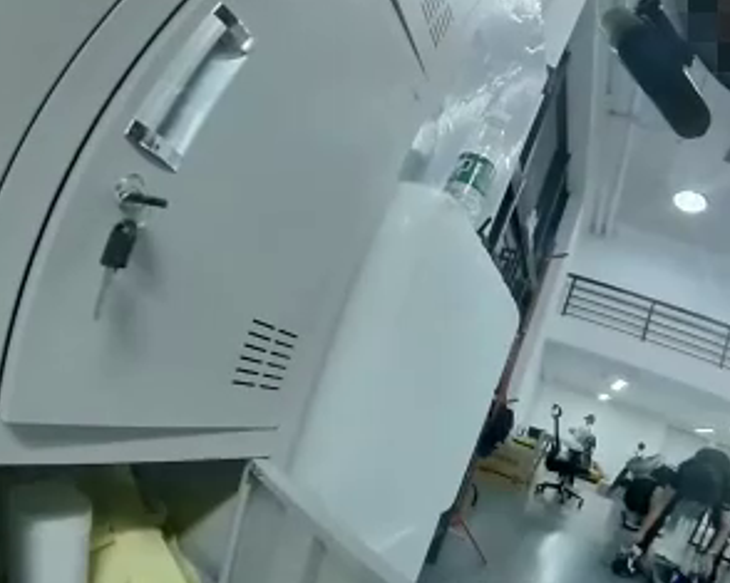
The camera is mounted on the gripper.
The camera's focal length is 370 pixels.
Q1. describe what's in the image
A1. A tilted view of a light grey metal cabinet with a key hanging at its lock, a green-labelled plastic bottle beside it, and a bright workspace with office chairs and a railed upper level in the background.

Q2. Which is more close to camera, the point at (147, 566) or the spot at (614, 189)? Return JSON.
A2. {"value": "point at (147, 566)"}

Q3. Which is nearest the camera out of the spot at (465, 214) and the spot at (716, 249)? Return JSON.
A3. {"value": "spot at (465, 214)"}

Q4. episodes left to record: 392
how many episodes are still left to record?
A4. 392 episodes

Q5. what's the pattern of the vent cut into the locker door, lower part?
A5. It's rows of short dark slots arranged in two columns.

